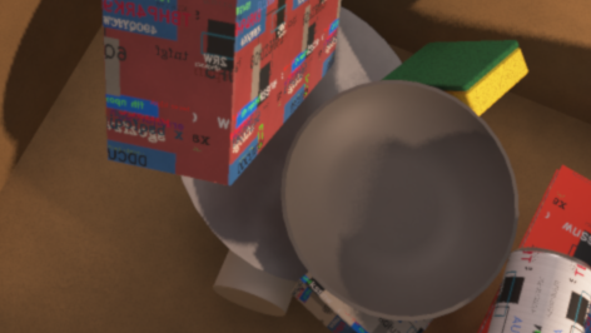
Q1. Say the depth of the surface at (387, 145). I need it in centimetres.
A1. The depth is 55 cm.

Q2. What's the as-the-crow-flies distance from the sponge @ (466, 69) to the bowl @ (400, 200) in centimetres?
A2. I get 12 cm.

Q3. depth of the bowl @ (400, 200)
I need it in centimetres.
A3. The bowl @ (400, 200) sits about 54 cm away.

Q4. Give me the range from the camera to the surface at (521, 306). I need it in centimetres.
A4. It's roughly 49 cm from the lens.

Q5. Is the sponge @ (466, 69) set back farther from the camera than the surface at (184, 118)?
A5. yes

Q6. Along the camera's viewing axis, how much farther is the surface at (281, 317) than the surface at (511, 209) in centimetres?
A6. Roughly 8 cm.

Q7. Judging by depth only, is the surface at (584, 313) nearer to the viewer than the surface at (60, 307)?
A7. yes

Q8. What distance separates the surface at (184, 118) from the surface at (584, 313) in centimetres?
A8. It's about 31 cm.

